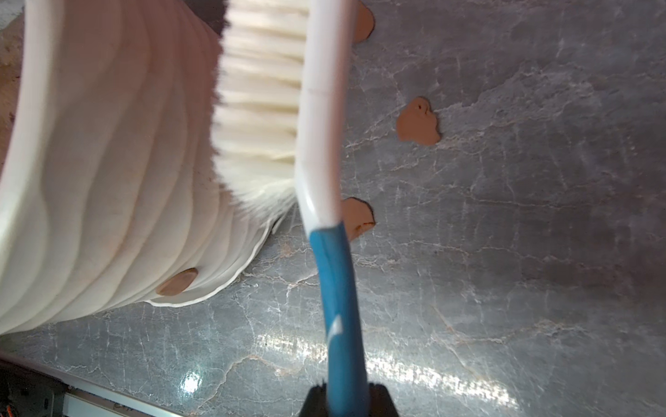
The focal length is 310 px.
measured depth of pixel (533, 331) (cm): 19.2
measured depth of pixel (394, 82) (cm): 24.0
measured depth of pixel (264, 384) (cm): 25.1
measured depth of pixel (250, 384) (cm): 25.5
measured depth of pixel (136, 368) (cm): 29.6
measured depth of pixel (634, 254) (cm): 17.9
